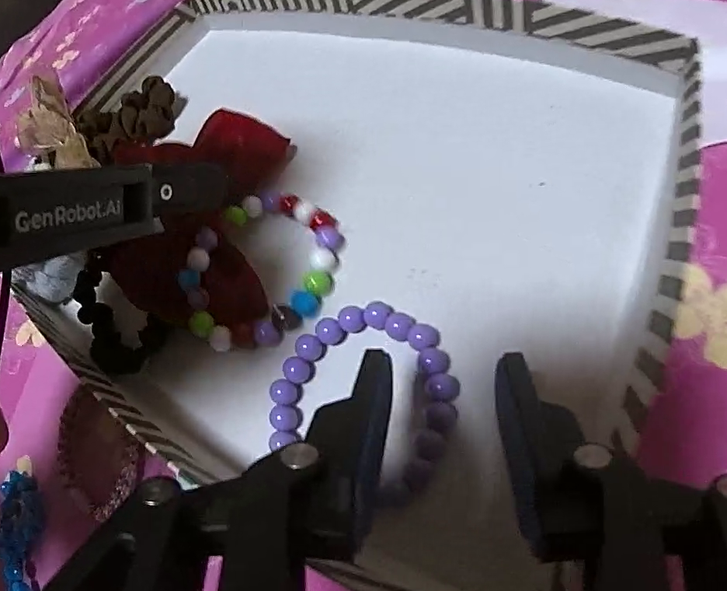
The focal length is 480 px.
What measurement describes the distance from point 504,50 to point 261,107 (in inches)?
5.29

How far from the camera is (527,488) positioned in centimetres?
8.1

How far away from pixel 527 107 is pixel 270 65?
159mm

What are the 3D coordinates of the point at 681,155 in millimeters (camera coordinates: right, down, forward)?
(114, -49, 139)

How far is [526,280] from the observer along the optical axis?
16.0cm

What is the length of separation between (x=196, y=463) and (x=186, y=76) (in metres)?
0.258

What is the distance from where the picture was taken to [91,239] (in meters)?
0.094

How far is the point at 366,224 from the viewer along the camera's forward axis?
0.190 m

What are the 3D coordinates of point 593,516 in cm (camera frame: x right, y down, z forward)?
(3.7, 3.9, 6.7)

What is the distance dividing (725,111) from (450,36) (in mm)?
145

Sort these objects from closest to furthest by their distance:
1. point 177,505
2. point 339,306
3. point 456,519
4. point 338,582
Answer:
1. point 177,505
2. point 338,582
3. point 456,519
4. point 339,306

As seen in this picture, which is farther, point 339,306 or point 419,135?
point 419,135

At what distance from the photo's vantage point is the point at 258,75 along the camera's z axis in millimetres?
261

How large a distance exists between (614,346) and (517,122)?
0.108 metres

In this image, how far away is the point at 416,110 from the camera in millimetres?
210

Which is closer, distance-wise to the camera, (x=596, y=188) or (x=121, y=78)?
(x=596, y=188)

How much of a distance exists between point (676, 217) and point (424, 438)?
108mm

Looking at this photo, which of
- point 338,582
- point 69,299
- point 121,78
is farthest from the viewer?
point 121,78

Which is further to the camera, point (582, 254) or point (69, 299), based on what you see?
point (69, 299)

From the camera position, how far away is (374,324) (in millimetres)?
167

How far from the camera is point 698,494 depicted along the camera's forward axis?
0.215 feet

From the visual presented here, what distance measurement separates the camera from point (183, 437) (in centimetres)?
16.7

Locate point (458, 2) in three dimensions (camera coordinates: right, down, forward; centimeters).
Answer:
(4.2, -14.1, 19.6)
